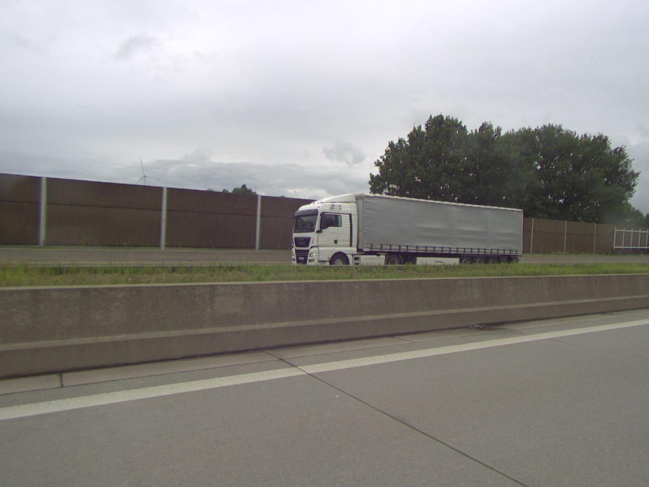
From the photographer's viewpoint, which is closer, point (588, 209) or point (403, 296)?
point (403, 296)

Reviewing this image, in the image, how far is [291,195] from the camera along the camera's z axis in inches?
1149

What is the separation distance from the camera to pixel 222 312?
242 inches

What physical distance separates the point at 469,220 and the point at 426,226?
12.6ft

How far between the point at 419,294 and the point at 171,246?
65.3 ft

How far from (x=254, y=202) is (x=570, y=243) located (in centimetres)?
3778

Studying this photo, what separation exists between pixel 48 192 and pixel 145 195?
4.70 m

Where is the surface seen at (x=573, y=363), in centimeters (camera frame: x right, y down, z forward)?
(328, 152, 585)

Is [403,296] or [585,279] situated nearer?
[403,296]

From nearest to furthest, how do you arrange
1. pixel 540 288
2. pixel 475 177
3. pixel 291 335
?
pixel 291 335
pixel 540 288
pixel 475 177

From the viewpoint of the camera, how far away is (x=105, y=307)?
531cm

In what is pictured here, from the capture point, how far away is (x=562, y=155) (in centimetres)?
5788

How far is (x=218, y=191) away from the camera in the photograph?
1037 inches

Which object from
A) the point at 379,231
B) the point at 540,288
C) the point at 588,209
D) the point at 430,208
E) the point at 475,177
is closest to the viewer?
the point at 540,288

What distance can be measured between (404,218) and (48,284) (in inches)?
807

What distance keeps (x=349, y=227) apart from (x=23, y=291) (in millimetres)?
17717

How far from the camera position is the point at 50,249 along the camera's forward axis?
2014 cm

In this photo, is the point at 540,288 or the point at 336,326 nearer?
the point at 336,326

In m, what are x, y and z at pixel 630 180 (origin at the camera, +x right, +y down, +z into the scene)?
(40.56, -8.02, 59.31)

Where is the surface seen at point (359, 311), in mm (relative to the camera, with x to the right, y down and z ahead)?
(611, 1137, 7539)

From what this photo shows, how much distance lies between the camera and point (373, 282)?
25.4ft

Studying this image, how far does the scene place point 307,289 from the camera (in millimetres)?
6980

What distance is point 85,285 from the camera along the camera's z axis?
523 centimetres
